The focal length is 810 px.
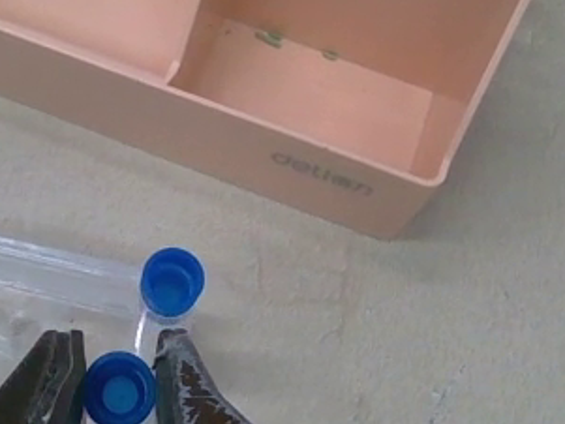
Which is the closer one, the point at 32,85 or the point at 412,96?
the point at 32,85

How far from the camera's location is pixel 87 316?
9.50 inches

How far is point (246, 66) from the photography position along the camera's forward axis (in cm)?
28.4

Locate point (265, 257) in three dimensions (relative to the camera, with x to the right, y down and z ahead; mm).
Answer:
(-6, 15, 260)

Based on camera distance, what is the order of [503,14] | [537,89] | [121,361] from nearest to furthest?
[121,361], [503,14], [537,89]

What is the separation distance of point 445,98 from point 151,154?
98 mm

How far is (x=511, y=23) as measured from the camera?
220mm

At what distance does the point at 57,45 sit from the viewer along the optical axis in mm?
229

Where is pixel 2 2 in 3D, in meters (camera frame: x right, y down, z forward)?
(-0.090, -0.067, 0.248)

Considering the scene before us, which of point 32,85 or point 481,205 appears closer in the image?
point 32,85

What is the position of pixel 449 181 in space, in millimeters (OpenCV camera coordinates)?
(55, -10, 284)

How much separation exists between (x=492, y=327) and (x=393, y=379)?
3.8 cm

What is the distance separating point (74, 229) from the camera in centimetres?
25.1

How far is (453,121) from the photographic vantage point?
244 millimetres

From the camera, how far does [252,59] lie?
0.939 feet

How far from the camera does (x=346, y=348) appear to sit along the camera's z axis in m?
0.253

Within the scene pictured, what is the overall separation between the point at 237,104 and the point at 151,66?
39 mm

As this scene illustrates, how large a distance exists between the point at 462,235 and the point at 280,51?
8.9 centimetres

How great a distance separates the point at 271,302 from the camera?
254mm

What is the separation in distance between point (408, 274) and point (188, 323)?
73 mm

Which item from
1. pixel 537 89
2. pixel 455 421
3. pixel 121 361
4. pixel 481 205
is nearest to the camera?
pixel 121 361

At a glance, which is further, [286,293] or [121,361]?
[286,293]
